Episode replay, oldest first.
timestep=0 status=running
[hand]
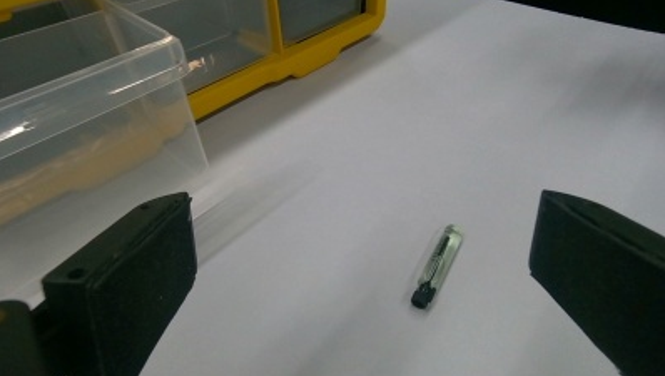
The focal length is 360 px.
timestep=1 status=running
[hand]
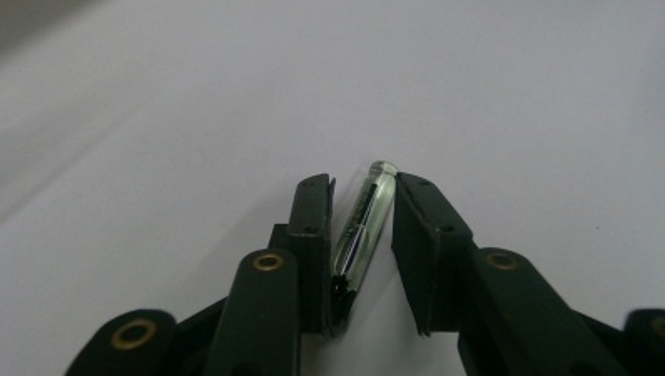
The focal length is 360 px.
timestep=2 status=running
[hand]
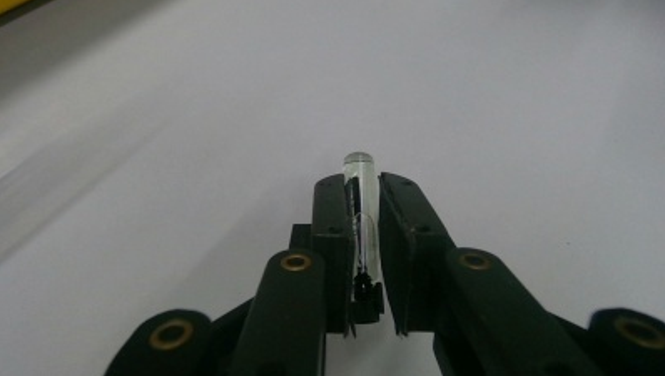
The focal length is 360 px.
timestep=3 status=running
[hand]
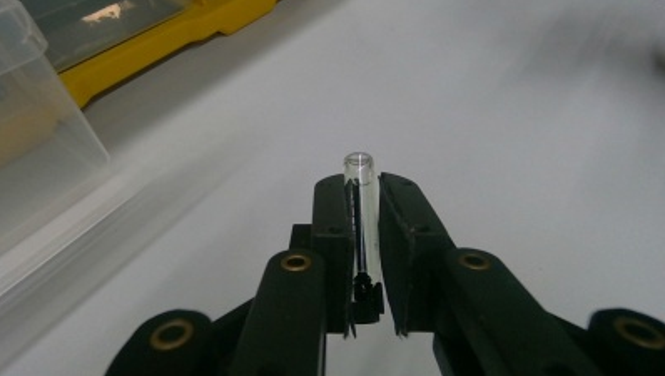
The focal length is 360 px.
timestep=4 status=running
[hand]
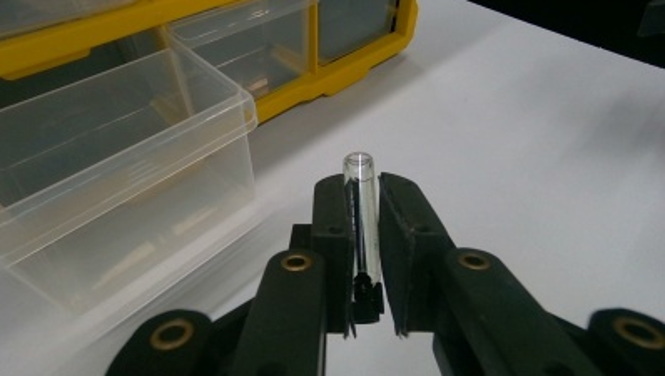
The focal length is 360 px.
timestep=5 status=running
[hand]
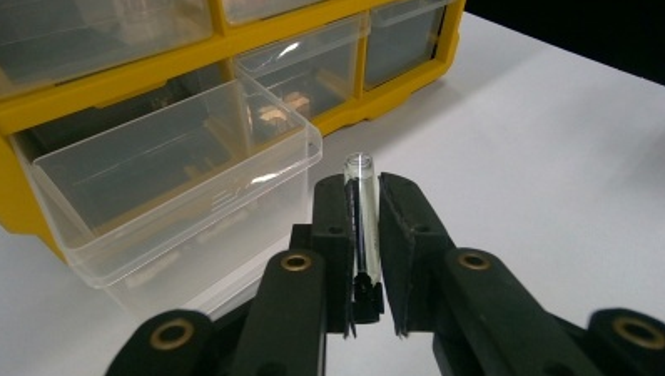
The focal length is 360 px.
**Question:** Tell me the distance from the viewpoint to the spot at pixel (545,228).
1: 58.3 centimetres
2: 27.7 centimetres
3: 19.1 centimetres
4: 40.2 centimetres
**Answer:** 2

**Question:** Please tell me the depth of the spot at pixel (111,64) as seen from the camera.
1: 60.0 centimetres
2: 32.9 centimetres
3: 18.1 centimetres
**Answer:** 3

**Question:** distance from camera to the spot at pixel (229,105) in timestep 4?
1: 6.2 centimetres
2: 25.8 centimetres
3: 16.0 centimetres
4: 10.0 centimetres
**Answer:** 3

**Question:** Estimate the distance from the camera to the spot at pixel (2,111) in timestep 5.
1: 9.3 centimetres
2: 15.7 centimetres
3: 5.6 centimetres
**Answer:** 2

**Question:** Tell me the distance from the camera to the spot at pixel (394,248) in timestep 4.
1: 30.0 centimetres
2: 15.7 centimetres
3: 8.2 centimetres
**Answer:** 3

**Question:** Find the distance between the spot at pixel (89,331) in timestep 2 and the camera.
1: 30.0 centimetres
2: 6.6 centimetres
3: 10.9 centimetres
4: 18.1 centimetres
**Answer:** 3

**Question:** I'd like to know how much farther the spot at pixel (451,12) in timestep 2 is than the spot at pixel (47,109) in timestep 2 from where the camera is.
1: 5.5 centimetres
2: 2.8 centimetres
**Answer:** 1

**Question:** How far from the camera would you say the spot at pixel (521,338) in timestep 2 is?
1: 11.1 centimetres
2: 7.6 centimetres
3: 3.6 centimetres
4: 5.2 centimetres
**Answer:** 4

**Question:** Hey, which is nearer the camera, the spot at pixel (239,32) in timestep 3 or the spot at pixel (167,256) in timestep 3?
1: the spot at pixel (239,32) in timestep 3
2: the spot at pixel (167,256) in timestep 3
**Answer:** 2

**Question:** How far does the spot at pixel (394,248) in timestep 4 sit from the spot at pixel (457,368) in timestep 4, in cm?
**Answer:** 2.7 centimetres

